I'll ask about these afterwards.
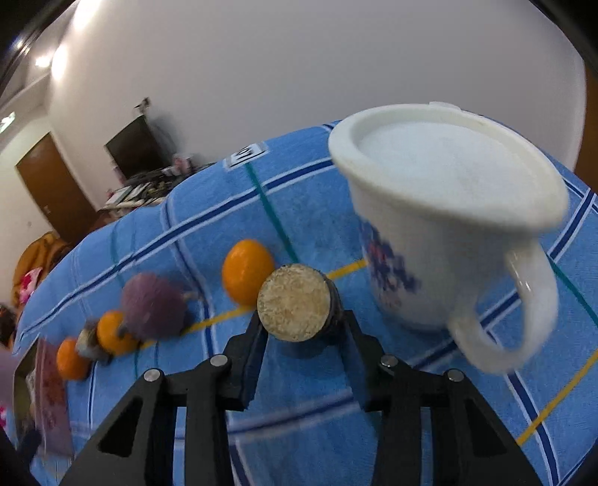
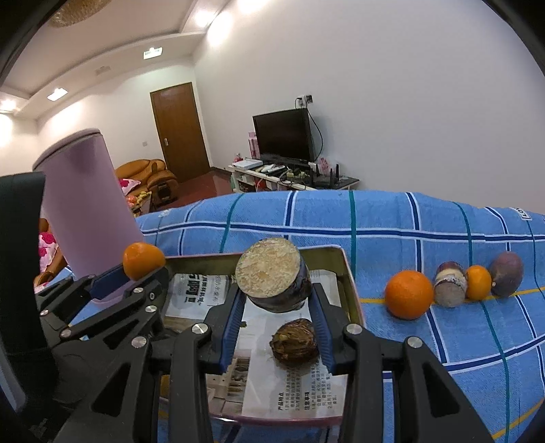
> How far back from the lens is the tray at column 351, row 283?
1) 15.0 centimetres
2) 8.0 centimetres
1
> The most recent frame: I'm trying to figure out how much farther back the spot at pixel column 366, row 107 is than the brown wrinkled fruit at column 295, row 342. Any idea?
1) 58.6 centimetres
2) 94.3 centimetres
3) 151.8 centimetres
2
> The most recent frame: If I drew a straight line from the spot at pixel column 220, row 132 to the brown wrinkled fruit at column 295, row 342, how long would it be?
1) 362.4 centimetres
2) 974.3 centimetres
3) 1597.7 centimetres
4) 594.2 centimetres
1
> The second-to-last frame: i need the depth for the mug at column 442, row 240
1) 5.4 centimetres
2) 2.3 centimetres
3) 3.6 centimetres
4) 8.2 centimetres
1
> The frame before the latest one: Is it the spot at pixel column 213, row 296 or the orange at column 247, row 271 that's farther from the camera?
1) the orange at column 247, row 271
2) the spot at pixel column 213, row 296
2
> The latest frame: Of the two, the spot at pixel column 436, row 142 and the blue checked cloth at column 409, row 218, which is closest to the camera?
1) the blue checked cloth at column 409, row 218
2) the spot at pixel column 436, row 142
1
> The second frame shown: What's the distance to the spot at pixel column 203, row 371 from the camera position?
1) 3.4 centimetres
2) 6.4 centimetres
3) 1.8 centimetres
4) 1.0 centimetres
2
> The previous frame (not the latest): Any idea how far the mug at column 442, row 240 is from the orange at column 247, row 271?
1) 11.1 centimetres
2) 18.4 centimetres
1
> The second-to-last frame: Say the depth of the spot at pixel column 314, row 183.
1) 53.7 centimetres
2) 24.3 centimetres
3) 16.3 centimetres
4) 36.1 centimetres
3
